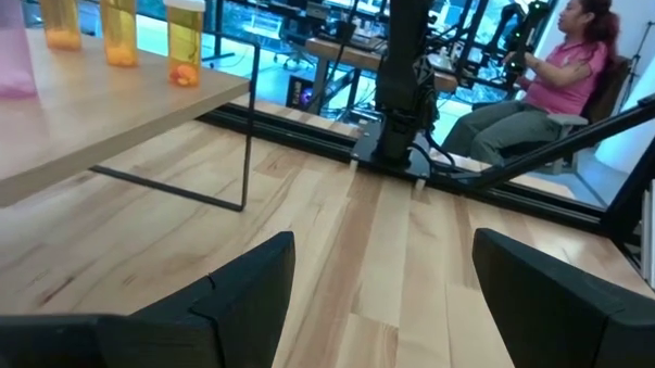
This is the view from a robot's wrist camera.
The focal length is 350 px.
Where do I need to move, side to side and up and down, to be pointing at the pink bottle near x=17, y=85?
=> Jog 186 mm to the left and 42 mm up.
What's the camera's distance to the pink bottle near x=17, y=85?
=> It's 183 mm away.
